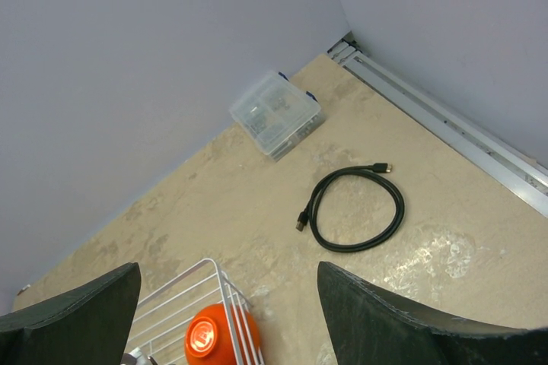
the orange bowl at (208, 341) left-right relation to gripper - left
the orange bowl at (208, 341) approach depth from fingertips - 3.8 inches
